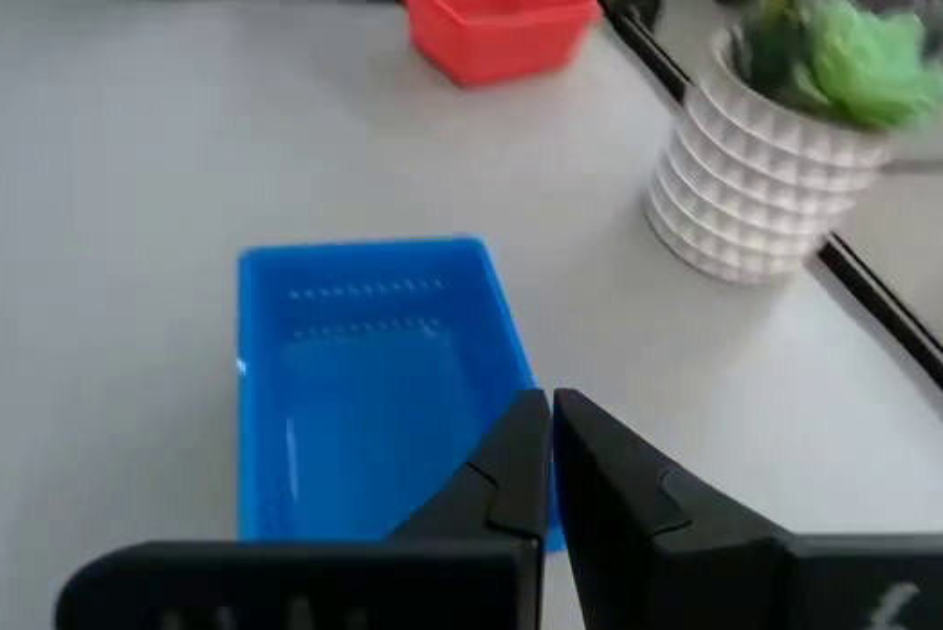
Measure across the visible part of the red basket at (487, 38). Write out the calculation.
Real size ≈ 14.6 cm
Opposite edges: (413, 42), (577, 42)
Apparent size = 577 - 413 = 164 px
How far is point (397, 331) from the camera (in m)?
0.31
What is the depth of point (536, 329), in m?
0.35
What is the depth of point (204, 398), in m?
0.28
